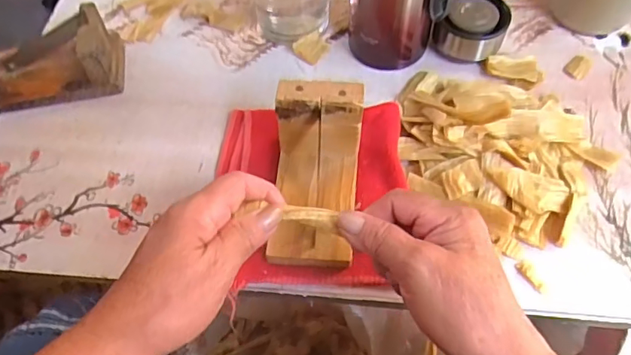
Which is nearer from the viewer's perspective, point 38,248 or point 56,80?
point 38,248

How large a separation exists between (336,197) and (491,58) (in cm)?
20.7

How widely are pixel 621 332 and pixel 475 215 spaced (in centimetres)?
30.7

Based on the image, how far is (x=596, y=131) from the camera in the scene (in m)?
0.435

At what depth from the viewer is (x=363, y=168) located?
0.413 meters

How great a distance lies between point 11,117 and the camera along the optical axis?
464 millimetres

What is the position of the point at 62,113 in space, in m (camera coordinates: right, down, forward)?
(-0.228, -0.058, 0.463)

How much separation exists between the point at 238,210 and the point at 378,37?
9.11 inches

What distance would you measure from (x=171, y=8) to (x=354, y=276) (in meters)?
0.348

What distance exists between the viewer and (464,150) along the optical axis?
398 millimetres

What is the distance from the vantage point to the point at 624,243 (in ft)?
1.248

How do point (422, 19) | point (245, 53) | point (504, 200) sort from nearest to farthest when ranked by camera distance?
point (504, 200) → point (422, 19) → point (245, 53)

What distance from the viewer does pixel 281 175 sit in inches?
15.48

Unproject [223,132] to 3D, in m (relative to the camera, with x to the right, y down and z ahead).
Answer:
(-0.080, -0.039, 0.448)

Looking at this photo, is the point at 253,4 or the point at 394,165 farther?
the point at 253,4

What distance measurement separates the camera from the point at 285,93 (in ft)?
1.154

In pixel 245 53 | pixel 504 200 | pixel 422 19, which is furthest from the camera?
pixel 245 53

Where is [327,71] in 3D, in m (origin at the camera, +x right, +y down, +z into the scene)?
(0.012, -0.099, 0.479)

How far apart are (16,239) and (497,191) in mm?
372

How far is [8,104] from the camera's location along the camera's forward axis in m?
0.466

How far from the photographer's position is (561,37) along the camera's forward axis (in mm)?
494

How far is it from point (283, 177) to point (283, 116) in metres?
0.051

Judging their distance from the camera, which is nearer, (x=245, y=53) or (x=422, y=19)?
(x=422, y=19)
